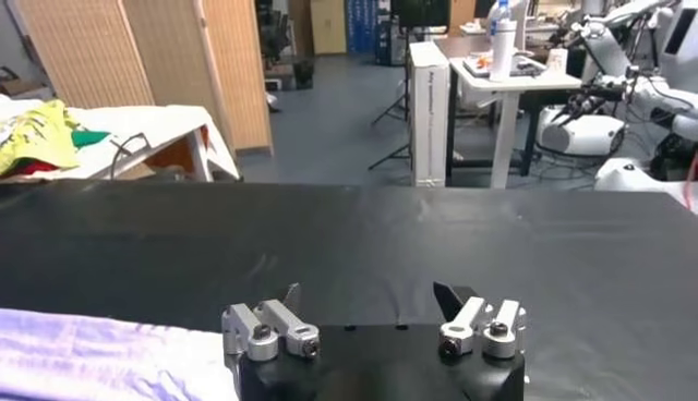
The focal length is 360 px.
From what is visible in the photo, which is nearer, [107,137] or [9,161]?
[9,161]

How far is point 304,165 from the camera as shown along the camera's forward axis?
2705mm

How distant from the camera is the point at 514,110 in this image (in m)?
1.36

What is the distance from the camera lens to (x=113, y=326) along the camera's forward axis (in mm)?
399

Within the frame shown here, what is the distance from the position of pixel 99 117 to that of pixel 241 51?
56.38 inches

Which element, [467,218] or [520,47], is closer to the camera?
[467,218]

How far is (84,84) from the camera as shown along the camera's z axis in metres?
2.18

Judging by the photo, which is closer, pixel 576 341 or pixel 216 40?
pixel 576 341

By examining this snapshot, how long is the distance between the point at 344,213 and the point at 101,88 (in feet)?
7.77

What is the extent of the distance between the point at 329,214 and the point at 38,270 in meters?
0.43

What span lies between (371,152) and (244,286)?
8.118 feet

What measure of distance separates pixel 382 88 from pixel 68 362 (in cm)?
462.4

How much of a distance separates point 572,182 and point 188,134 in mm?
2179

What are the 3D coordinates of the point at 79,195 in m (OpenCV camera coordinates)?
(-0.542, -0.022, 0.707)

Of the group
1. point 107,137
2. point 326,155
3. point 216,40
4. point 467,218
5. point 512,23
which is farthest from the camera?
point 326,155

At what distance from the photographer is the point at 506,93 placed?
132.2cm

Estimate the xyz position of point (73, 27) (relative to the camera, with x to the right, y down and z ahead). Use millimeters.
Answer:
(-1594, -1027, 2040)

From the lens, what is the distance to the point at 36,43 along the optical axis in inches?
79.44

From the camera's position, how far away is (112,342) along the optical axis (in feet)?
1.24

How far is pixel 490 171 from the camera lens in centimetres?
243.3

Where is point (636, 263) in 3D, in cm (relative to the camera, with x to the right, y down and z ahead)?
(35.0, 7.0, 43.5)

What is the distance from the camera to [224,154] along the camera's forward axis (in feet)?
4.51

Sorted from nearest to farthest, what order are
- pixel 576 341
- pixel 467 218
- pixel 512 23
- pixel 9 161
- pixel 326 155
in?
pixel 576 341
pixel 467 218
pixel 9 161
pixel 512 23
pixel 326 155
